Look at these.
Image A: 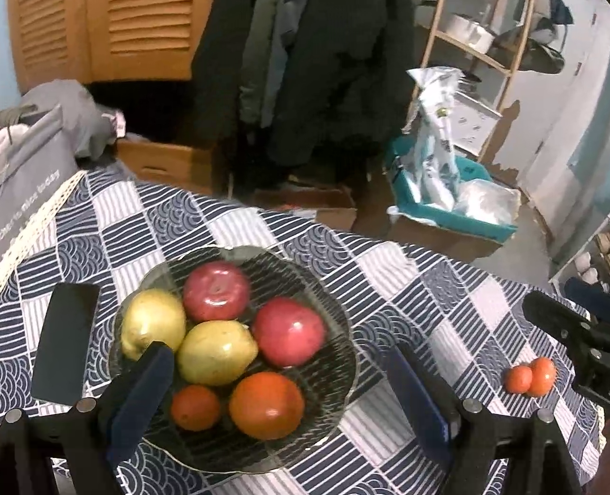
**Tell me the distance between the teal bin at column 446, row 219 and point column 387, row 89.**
309 mm

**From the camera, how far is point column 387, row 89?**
544 mm

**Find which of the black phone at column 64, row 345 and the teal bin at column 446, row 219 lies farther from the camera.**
The teal bin

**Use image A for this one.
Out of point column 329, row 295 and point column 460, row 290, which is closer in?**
Point column 329, row 295

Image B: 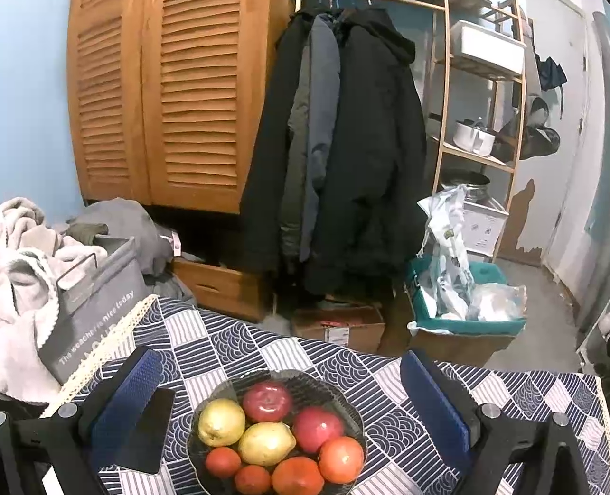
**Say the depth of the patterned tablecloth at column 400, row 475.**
296 mm

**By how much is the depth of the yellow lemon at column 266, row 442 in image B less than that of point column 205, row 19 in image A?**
154 mm

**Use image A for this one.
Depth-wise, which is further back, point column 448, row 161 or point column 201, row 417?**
Point column 448, row 161

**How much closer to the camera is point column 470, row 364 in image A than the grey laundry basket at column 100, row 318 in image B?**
115 mm

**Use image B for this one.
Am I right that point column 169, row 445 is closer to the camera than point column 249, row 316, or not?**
Yes

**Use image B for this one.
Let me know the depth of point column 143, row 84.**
662 mm

